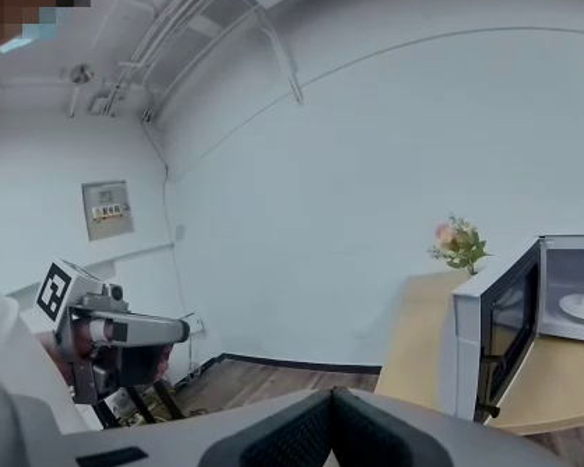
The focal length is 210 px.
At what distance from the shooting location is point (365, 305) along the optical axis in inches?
47.73

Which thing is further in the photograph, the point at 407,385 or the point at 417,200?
the point at 417,200

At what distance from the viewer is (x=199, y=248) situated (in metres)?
2.11

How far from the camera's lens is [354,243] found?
122.9 cm

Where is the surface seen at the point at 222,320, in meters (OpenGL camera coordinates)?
(-0.742, -0.867, -2.064)

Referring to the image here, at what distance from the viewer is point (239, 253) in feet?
5.85

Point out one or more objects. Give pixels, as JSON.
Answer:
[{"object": "marker-topped rig", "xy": [108, 339]}]

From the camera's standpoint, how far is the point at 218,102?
1.78 m

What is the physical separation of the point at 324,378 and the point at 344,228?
3.724 feet

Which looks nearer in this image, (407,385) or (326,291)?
(407,385)

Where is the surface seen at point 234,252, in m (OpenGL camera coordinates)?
(-0.494, -0.150, -1.819)

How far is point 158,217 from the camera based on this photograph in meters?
2.25

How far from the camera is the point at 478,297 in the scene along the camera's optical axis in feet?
0.45

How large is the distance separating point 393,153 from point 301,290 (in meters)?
1.06

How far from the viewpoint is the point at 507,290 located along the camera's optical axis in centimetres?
16.7

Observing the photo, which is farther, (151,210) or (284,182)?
(151,210)

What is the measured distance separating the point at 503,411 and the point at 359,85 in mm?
1515

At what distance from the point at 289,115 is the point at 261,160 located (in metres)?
0.36
